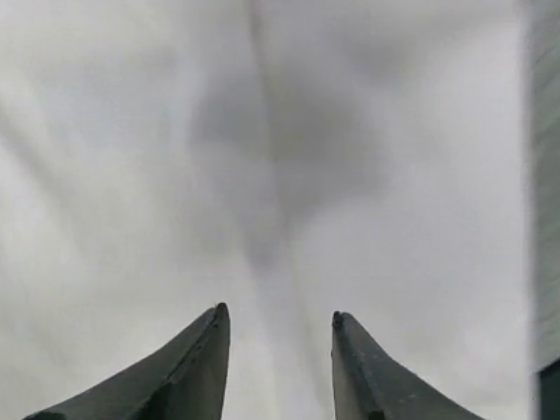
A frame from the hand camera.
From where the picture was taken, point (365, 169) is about 8.2in away.
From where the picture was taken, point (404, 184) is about 8.5in away.
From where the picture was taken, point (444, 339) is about 9.7in away.
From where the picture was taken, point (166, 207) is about 7.7in away.
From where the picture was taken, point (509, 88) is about 8.4in away.
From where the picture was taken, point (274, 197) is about 8.0in away.
